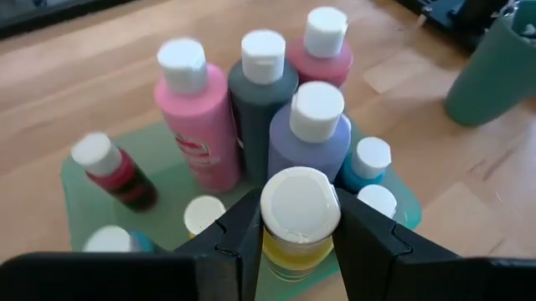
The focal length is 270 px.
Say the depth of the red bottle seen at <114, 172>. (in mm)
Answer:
about 213 millimetres
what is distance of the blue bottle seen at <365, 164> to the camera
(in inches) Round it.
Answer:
about 8 inches
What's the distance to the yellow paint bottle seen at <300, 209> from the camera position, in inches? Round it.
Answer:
about 4 inches
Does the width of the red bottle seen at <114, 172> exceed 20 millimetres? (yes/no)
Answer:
yes
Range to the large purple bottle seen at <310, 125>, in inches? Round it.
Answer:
about 6 inches
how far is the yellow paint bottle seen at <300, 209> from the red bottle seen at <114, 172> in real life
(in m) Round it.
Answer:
about 0.18 metres
